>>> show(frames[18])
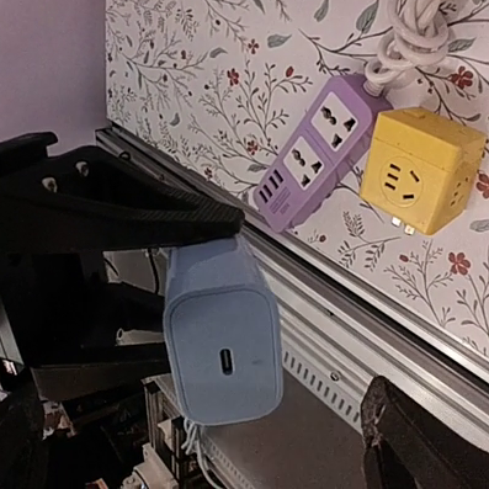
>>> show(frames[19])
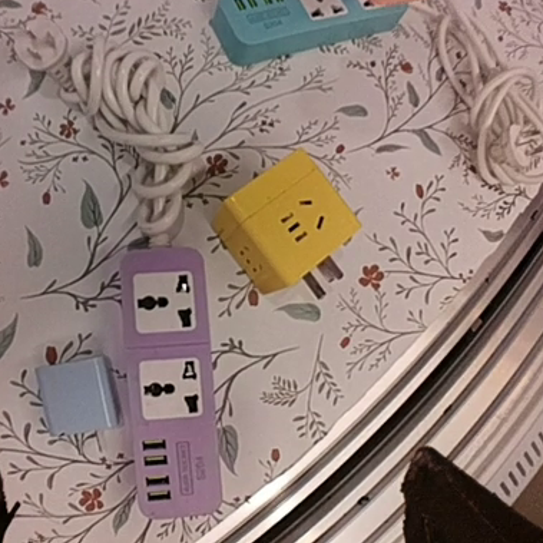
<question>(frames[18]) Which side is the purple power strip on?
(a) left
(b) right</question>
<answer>(b) right</answer>
